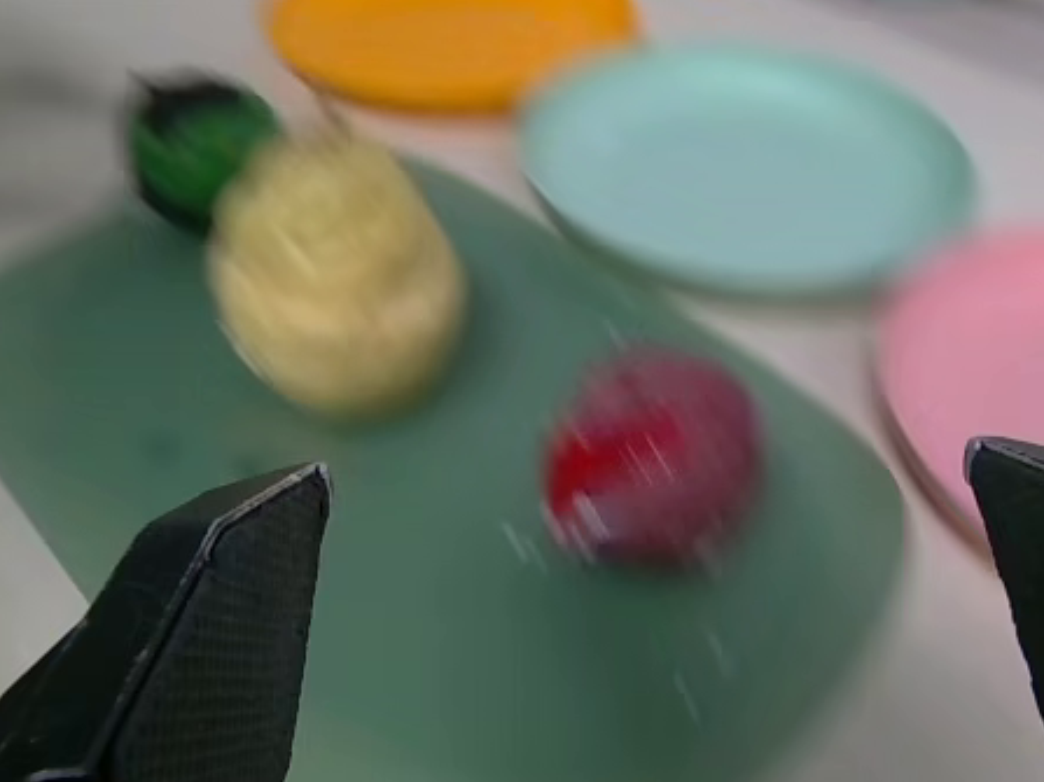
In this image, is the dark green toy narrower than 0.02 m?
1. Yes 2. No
2

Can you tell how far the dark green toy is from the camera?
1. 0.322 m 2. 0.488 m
1

